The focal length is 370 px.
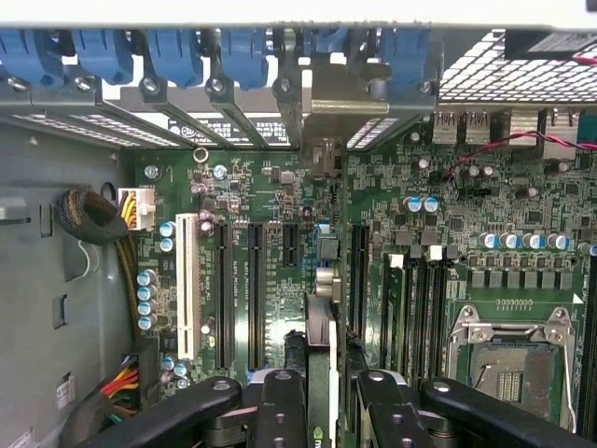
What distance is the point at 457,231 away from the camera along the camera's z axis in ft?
0.715

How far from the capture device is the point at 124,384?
0.197 m

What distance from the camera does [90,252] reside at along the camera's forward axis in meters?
0.182

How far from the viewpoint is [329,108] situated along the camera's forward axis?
110 millimetres

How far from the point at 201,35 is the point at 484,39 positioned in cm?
8.2

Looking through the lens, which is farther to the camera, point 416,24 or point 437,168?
point 437,168

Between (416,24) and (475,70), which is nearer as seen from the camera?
(416,24)

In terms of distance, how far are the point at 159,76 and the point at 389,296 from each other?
6.77 inches

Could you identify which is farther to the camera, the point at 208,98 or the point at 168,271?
the point at 168,271

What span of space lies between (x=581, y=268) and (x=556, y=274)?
0.018m

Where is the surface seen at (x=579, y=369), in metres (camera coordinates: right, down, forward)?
(0.173, 0.086, 0.223)

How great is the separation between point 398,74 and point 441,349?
0.592 ft

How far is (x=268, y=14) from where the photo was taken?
0.219 ft

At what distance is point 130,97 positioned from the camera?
0.382 ft

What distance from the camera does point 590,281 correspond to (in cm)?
21.7

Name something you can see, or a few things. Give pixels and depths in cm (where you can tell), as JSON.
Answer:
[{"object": "blue slot clips", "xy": [245, 50], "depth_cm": 9.5}, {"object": "green motherboard", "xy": [466, 232], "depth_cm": 21.8}, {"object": "gpu", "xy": [321, 337]}]

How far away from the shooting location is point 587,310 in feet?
0.722

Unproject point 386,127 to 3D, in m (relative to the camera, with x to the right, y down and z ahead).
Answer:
(0.034, -0.038, 0.139)
